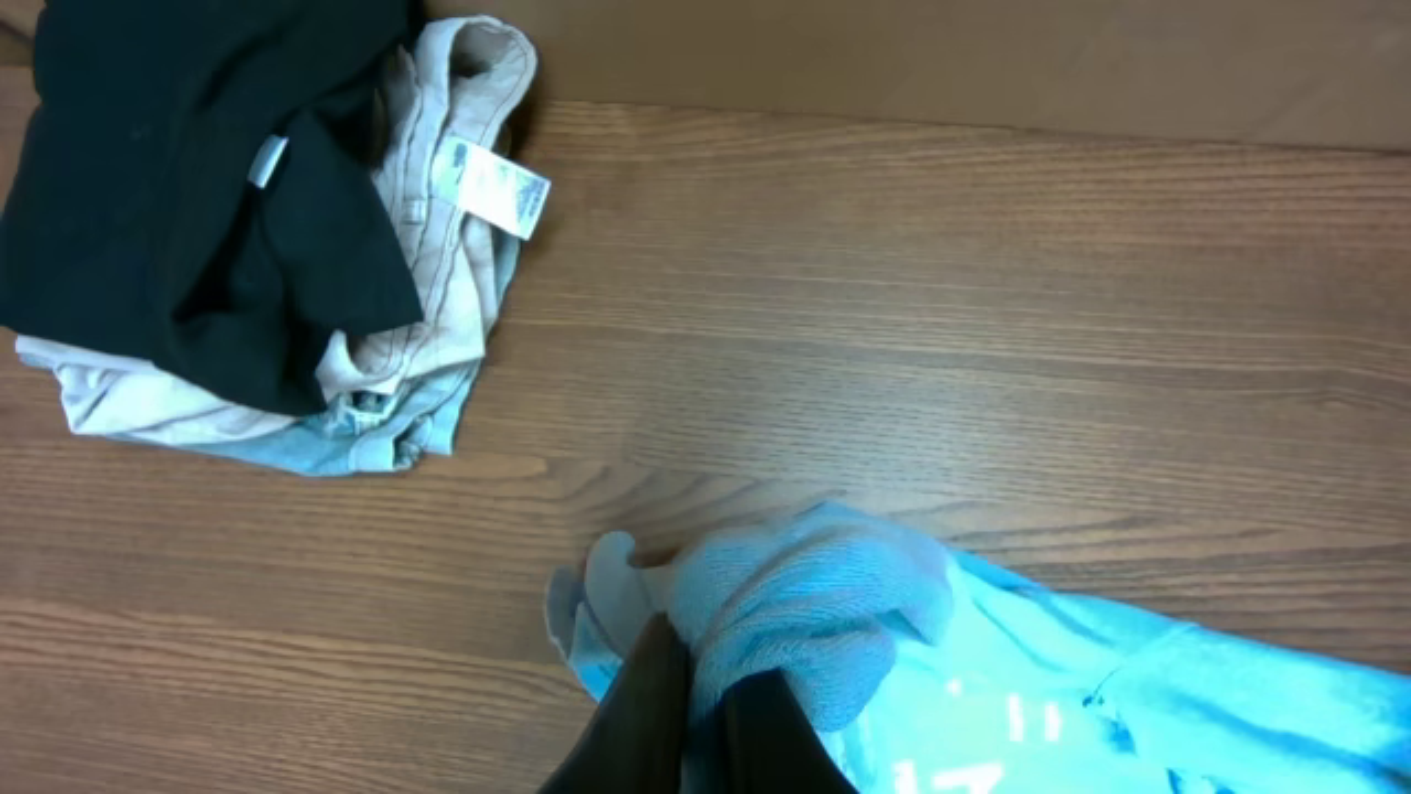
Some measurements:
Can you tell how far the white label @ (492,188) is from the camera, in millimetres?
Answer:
approximately 410 mm
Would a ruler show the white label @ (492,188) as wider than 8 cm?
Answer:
no
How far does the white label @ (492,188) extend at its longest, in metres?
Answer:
approximately 0.066 m
